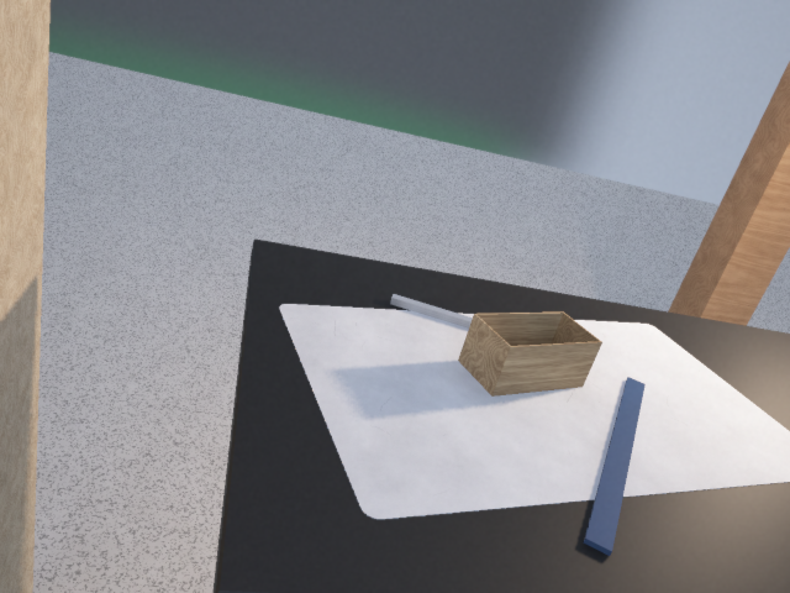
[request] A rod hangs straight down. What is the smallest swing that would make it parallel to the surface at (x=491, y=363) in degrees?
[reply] Around 0 deg
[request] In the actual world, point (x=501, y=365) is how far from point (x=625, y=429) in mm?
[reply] Around 130 mm
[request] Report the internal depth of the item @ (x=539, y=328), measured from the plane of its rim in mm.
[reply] Around 52 mm
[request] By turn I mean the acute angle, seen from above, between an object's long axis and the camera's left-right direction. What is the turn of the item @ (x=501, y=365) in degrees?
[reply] Around 28 deg
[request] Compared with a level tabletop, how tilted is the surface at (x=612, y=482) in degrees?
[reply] Around 0 deg
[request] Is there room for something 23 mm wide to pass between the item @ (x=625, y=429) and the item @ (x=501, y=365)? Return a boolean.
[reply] True
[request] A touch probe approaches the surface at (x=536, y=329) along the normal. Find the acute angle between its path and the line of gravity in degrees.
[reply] Around 90 deg
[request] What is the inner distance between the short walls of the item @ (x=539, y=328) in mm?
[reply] Around 114 mm
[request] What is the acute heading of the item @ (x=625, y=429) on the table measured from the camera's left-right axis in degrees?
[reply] Around 65 deg
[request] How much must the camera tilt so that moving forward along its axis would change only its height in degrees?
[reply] Around 66 deg
